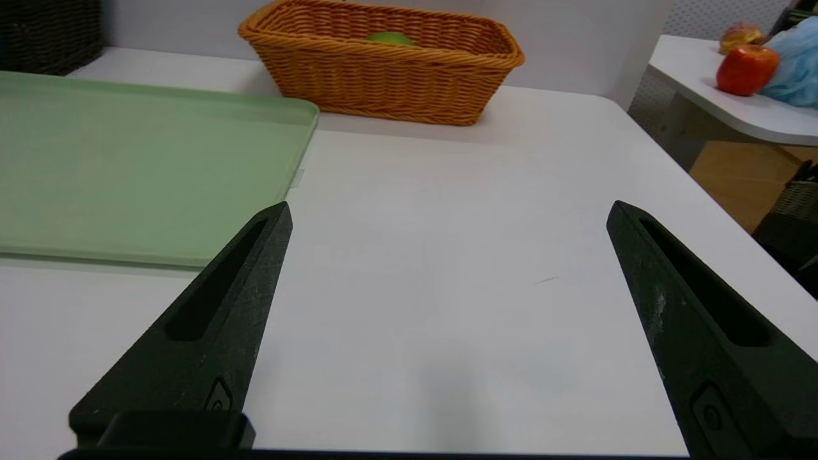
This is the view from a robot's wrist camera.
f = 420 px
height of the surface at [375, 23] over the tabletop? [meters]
0.068
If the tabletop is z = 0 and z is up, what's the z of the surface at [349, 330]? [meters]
0.000
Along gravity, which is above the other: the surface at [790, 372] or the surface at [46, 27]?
surface at [790, 372]
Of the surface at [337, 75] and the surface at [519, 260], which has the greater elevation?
surface at [337, 75]
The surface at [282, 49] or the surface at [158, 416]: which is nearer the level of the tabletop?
surface at [282, 49]
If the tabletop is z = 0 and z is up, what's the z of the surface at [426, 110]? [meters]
0.018
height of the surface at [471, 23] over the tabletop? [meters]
0.081
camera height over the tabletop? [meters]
0.200
